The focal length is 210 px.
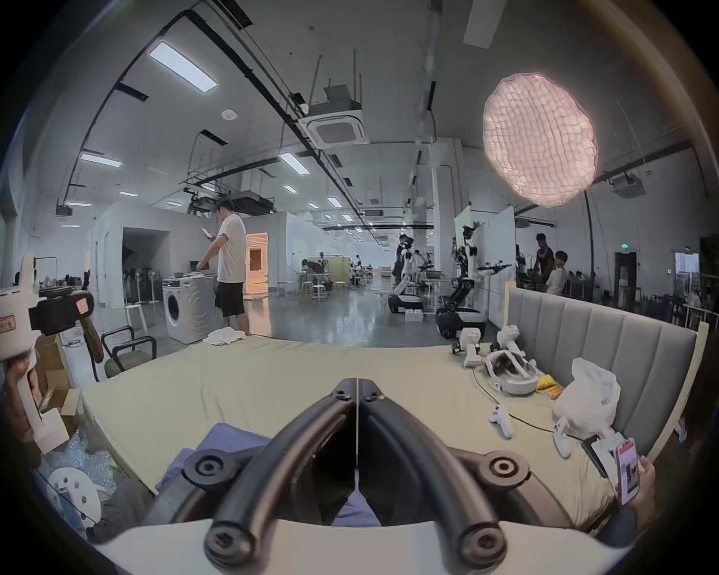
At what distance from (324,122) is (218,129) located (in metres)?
4.395

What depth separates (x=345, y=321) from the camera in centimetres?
380.0

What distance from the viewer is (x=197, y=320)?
2259 millimetres

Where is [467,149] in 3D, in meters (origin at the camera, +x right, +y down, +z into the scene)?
(3.698, -4.740, 5.659)

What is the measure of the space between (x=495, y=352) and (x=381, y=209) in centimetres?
798.2

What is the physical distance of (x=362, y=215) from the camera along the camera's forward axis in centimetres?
794.6

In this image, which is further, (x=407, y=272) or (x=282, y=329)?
(x=407, y=272)

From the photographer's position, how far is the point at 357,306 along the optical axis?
16.949ft

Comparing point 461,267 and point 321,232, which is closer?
point 461,267

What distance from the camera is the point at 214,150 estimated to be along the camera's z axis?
5.106 meters

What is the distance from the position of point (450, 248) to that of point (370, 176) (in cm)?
460.8

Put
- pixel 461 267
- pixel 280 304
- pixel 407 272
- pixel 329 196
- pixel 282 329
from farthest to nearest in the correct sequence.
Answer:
pixel 329 196
pixel 280 304
pixel 407 272
pixel 282 329
pixel 461 267

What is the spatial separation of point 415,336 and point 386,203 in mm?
6514

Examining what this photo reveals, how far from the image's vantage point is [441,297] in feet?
13.748

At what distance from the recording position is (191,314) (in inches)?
84.88

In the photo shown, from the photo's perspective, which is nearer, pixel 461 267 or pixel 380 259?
pixel 461 267

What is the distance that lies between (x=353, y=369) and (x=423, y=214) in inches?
295.49

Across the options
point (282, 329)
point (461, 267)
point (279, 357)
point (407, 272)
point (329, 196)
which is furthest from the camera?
point (329, 196)

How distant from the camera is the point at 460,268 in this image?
111.79 inches

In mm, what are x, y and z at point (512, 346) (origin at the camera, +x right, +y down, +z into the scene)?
(773, 295, 872)

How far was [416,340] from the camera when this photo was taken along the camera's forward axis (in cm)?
269.9

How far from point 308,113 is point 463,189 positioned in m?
4.991

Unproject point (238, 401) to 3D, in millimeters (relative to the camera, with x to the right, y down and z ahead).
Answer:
(-430, 405, 608)
